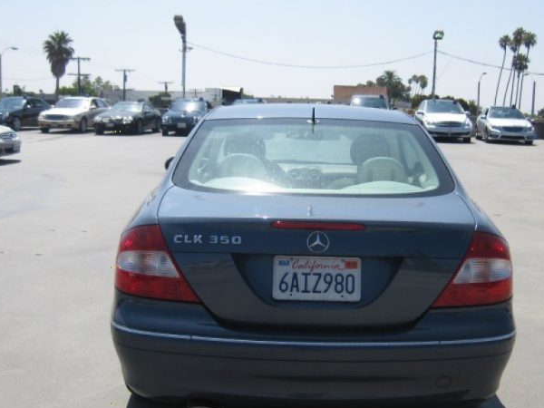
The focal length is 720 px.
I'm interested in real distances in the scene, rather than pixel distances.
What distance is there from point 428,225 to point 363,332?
0.53m

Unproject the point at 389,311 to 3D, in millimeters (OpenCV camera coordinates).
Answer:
(481, 441, 2943)

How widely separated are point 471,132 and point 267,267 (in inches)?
1086

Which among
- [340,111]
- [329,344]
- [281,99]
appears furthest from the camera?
[281,99]

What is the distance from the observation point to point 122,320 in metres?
3.06

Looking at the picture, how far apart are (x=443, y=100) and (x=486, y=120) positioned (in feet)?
7.84

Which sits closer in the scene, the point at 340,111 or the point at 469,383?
the point at 469,383

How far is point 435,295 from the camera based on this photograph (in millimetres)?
2978

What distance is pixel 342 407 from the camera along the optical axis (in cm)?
294

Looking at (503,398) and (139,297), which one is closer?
(139,297)

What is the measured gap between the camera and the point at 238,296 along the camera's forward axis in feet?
9.69

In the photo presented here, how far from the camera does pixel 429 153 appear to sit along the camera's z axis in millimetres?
4009

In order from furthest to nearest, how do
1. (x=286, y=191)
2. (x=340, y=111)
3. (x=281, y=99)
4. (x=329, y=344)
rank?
(x=281, y=99), (x=340, y=111), (x=286, y=191), (x=329, y=344)

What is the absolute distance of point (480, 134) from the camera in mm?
32274

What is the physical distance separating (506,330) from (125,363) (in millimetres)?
1623

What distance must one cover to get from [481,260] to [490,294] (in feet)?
0.49

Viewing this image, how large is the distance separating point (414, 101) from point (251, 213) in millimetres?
67655

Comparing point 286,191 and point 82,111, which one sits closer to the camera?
point 286,191

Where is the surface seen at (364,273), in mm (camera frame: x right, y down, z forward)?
(377, 284, 2950)

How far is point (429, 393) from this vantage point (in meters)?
2.94

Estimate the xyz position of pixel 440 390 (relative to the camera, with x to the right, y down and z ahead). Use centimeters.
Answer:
(69, 77, 295)

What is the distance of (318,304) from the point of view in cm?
294

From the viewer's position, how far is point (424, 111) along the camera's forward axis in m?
29.2
